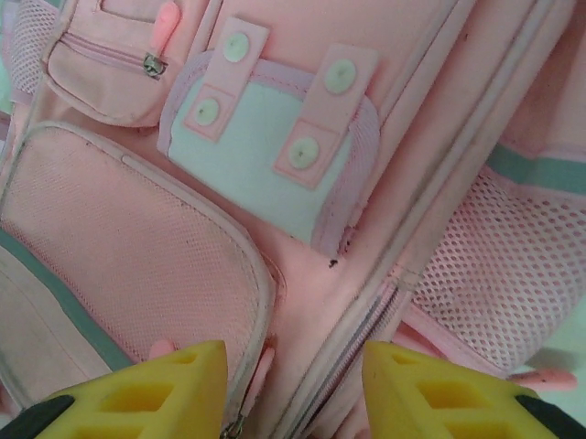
**Would you say the point at (165, 181) lies more than 10cm from where the camera is?**
Yes

**What's the camera's distance to the point at (455, 90) in centimetres? No need to be exact. Tell me briefly.**
Approximately 13cm.

**Estimate depth: the point at (418, 343). Use centimetres. No need to be exact. Tell me briefly.**
Looks like 15cm.

**Estimate the depth separation of the point at (165, 240) relative to the point at (324, 146). Use centimetres. No need to be exact. Tell me briefly.**
My estimate is 4cm.

**Depth-wise, which is further back, the point at (284, 124) or the point at (390, 384)? Tell me briefly.**
The point at (284, 124) is deeper.

**How far would I have to move to get from the point at (455, 90) to the point at (284, 124) in a straight line in centimetres? No need to be exact. Tell me briefly.**
About 7cm, straight-line.

**I'd like to know the distance between the point at (165, 240) and the point at (165, 181). Use centimetres. No need to be exact. Tell me briefly.**
That's roughly 3cm.

